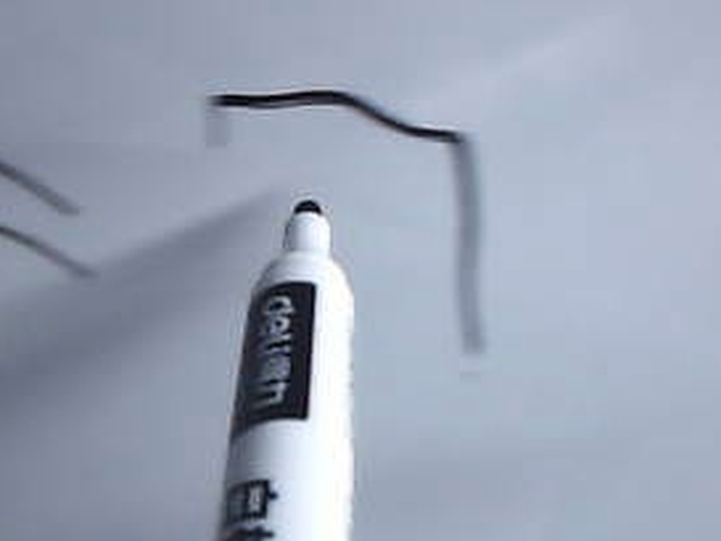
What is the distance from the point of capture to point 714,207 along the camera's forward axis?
18.8cm

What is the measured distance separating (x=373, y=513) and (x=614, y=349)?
0.207 ft

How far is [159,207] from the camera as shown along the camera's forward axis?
22.0 cm

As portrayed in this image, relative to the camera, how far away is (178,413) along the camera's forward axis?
0.24 metres

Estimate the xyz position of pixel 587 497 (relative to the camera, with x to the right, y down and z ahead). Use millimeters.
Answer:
(42, 42, 220)

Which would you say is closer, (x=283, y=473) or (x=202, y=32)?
(x=283, y=473)

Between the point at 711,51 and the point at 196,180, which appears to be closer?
the point at 711,51

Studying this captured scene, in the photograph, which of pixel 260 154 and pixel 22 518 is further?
pixel 22 518

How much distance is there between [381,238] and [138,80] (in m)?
0.05

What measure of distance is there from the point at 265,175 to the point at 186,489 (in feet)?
0.25

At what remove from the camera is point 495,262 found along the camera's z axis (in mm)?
204

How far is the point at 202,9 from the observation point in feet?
0.66

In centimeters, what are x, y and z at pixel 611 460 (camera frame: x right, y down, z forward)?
(4.5, 3.4, 21.5)

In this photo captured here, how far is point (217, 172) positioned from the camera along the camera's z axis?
8.37 inches

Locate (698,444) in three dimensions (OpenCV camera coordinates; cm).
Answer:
(5.9, 3.0, 20.8)

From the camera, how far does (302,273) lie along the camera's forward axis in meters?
0.16

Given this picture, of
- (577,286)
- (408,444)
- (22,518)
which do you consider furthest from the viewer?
(22,518)

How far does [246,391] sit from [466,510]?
98 mm

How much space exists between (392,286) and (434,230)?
1.4 centimetres

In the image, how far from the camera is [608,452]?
214 millimetres

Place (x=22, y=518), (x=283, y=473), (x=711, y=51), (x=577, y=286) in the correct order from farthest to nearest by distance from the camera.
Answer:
(x=22, y=518) → (x=577, y=286) → (x=711, y=51) → (x=283, y=473)

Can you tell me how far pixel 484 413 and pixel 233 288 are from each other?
0.05m

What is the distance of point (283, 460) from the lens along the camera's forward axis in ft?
0.43
